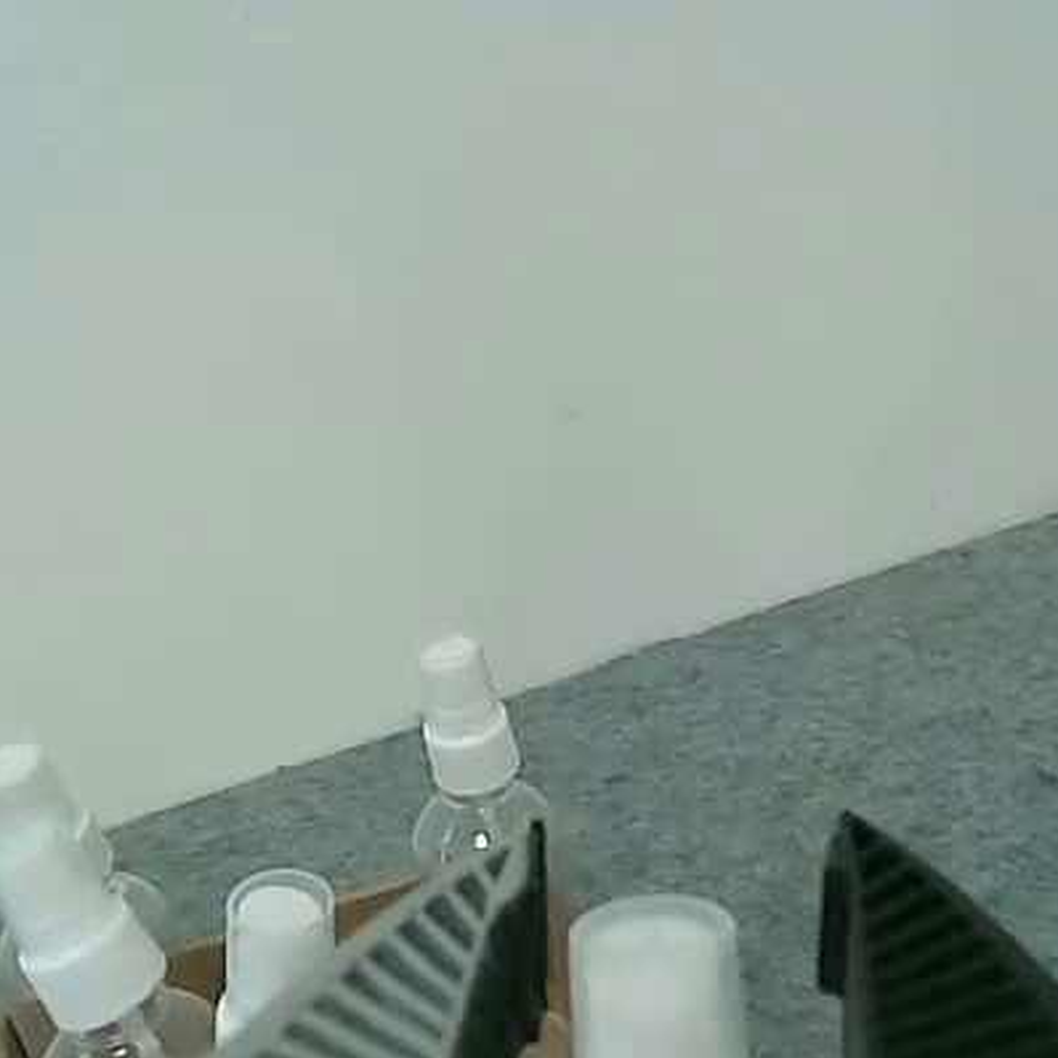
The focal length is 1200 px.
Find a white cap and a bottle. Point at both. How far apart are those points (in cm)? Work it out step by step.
White cap: pixel (471, 750), depth ~ 29.9 cm
Bottle: pixel (128, 1030), depth ~ 26.6 cm
Offset in the image plane ~ 9.1 cm
Depth offset = 29.9 - 26.6 = 3.3 cm
Total distance = sqrt(offset in the image plane**2 + depth offset**2) = sqrt(9.1**2 + 3.3**2) = 9.7 cm
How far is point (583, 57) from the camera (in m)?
0.469
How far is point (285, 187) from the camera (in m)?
0.442
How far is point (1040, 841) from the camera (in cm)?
37.9
